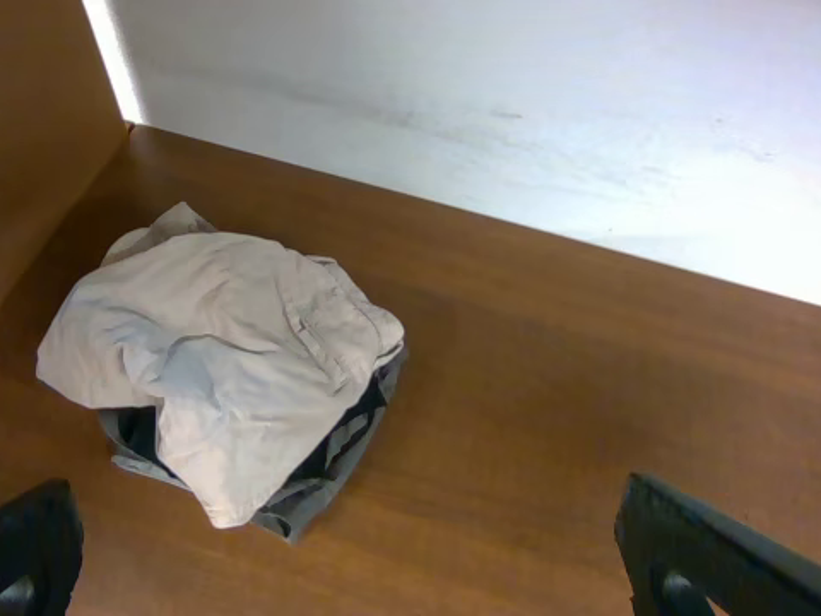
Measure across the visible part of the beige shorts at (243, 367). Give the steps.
Physical span ≈ 24.5 cm
Edges: (108, 254), (324, 435)
Apparent span = √((324 - 108)² + (435 - 254)²) = 282 px
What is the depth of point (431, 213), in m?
0.786
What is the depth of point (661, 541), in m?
0.083
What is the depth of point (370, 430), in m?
0.590
